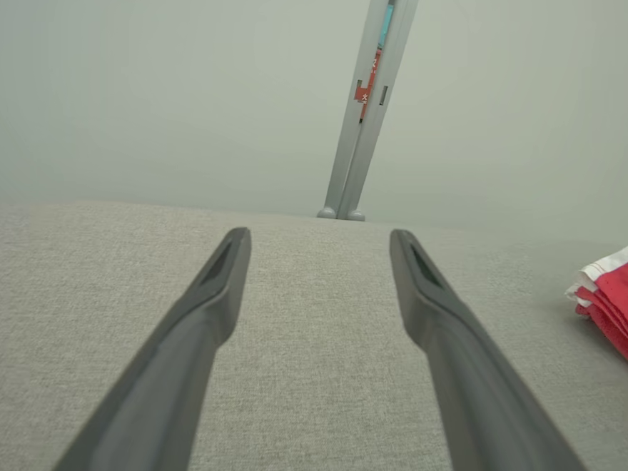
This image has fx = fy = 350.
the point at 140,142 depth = 24.1 inches.
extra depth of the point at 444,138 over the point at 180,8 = 7.4 inches.
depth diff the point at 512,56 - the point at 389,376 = 15.8 inches.
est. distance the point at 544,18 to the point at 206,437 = 31.9 inches.
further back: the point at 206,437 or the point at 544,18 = The point at 544,18.
